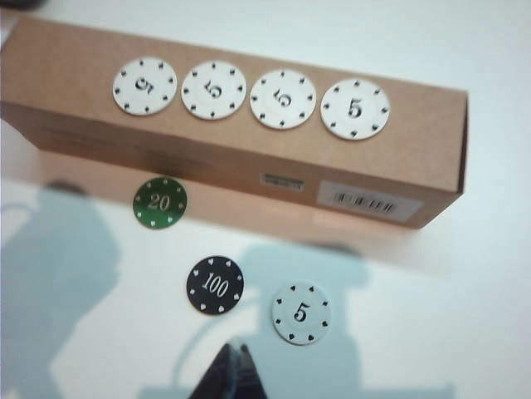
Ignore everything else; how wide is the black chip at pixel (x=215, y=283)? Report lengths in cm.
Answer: 3.9 centimetres
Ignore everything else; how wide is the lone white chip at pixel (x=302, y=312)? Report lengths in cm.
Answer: 3.8 centimetres
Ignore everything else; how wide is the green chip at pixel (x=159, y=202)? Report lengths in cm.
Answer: 3.9 centimetres
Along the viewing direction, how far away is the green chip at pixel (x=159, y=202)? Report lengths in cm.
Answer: 27.3 centimetres
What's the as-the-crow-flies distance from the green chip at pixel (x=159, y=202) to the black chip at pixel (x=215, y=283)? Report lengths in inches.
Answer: 2.8 inches
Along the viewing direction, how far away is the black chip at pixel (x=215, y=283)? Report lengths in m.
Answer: 0.254 metres
